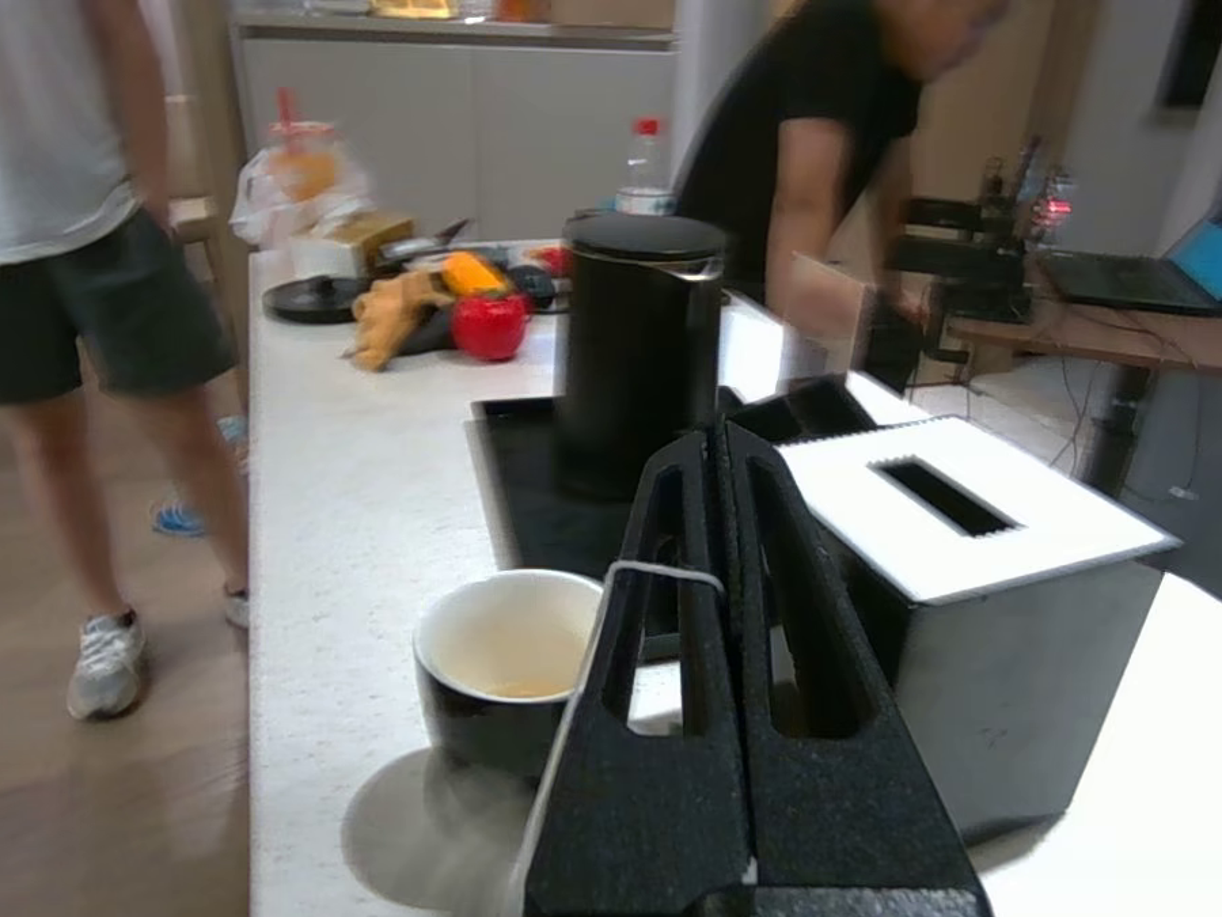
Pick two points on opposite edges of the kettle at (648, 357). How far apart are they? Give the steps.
Physical span ≈ 11.4 cm
Endpoints: (559, 353), (717, 361)
Apparent span = √((717 − 559)² + (361 − 353)²) = 158 px
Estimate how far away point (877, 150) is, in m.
1.484
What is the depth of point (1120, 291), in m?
1.358
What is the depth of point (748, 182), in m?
1.466
